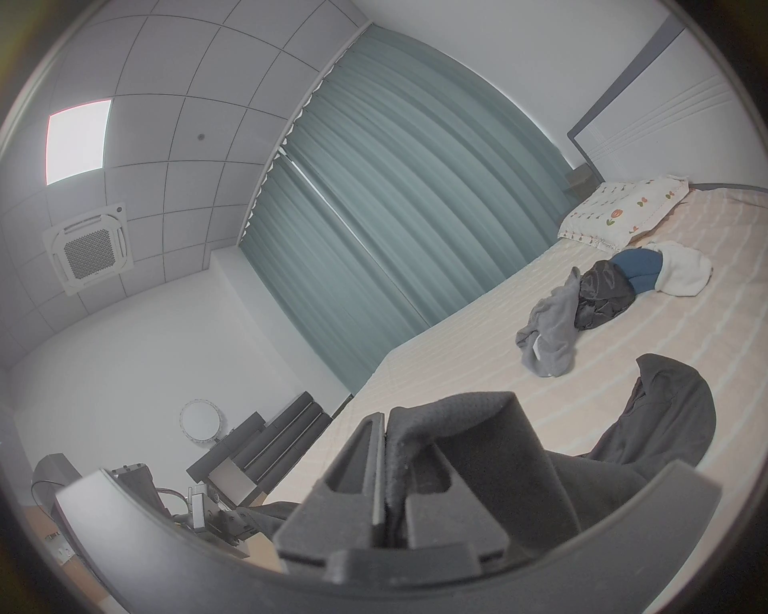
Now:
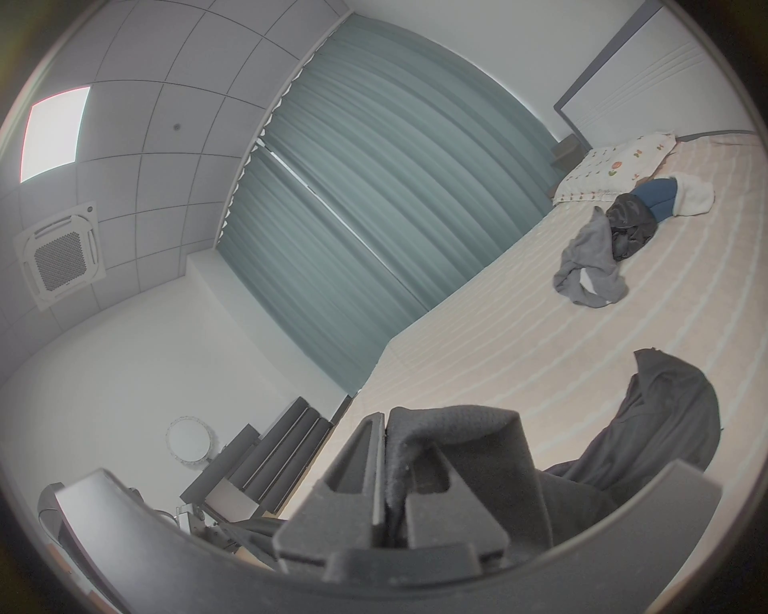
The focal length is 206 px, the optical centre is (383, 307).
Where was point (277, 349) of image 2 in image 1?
[288, 346]
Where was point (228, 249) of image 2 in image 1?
[250, 248]
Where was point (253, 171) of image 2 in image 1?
[275, 178]
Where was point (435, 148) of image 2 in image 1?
[446, 169]
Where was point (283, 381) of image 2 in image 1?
[291, 375]
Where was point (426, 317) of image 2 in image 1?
[422, 335]
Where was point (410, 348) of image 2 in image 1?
[400, 365]
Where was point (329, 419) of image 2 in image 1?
[330, 414]
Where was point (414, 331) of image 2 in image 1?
[409, 348]
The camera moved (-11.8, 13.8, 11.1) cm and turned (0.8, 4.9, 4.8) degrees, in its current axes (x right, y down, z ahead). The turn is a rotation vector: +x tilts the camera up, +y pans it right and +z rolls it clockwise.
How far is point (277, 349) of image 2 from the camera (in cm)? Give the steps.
Same point in image 1: (288, 346)
Lens distortion: too large to triangulate
Depth by eye ≈ 234.0 cm
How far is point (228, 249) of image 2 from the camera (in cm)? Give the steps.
Same point in image 1: (250, 248)
Lens distortion: too large to triangulate
Depth by eye ≈ 236.3 cm
